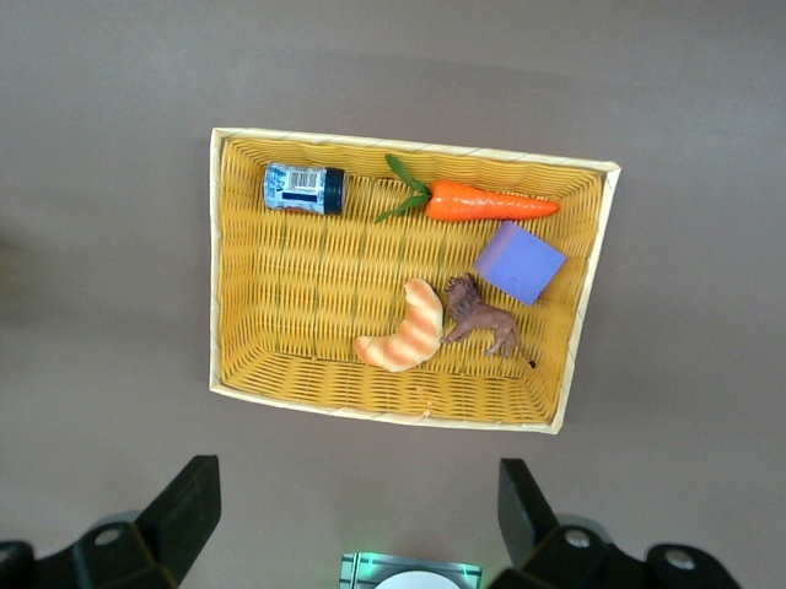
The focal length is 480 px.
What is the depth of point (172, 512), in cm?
11.7
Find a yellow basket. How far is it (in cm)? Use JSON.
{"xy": [307, 282], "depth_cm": 54.2}
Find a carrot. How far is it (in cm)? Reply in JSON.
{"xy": [455, 201], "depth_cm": 48.1}
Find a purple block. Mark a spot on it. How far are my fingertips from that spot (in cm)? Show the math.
Where the fingertips would meet: at (364, 469), depth ≈ 16.4 cm
Purple block: at (517, 263), depth ≈ 46.9 cm
Ahead = object depth - fingertip depth = 46.9 - 16.4 = 30.5 cm
Right of the fingertips ≈ 13.1 cm
Down from the fingertips ≈ -9.3 cm
Straight-line distance = √(ahead² + right² + down²) = √(30.5² + 13.1² + (-9.3)²) = 34.5 cm
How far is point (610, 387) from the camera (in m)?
0.57
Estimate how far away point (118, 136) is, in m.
0.51
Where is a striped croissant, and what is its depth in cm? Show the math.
Pixel: (397, 352)
Edge pixels: (378, 366), (437, 298)
Span in pixels = √((437 - 378)² + (366 - 298)²) = 90 px
Physical span ≈ 10.2 cm
Depth = focal length × physical span / span in pixels = 480 × 10.2 / 90 = 54.4 cm
